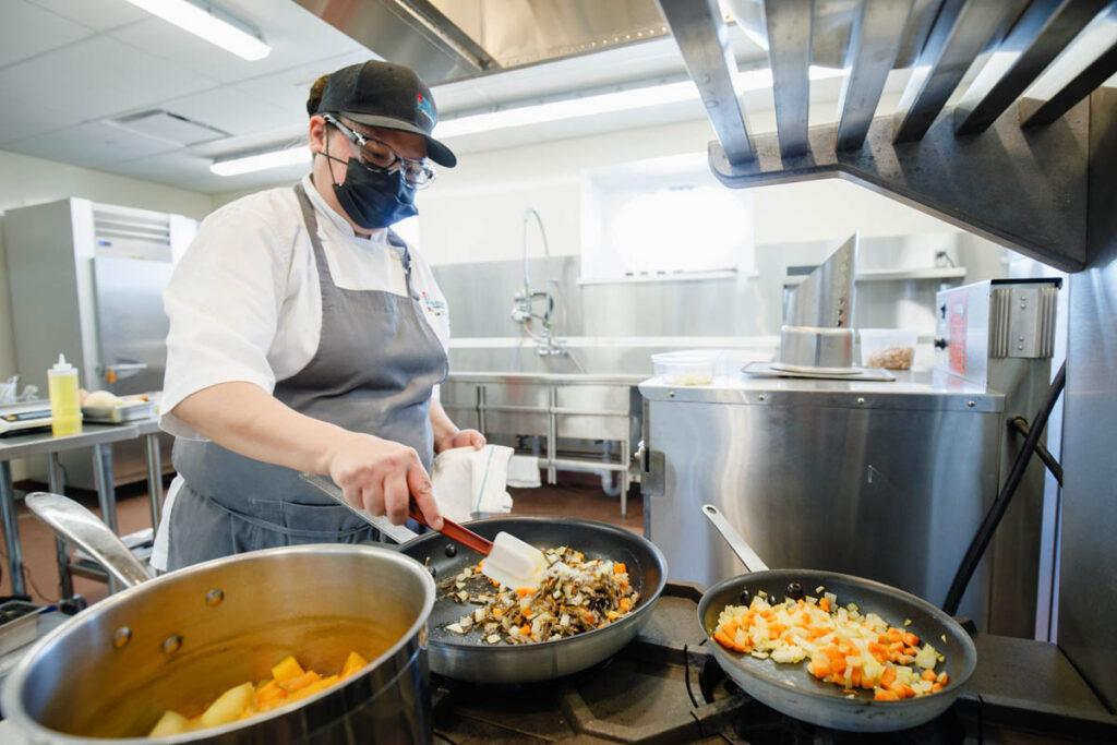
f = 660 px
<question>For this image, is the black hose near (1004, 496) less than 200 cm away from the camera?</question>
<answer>Yep</answer>
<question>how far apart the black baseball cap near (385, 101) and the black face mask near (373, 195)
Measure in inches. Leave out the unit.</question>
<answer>5.8</answer>
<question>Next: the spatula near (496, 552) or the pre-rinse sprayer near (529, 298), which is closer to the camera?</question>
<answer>spatula</answer>
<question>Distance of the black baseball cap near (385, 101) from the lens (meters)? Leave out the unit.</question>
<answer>0.981</answer>
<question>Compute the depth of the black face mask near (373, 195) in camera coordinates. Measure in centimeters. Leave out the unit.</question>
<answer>105.9</answer>
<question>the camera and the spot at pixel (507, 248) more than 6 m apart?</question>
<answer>Nope</answer>
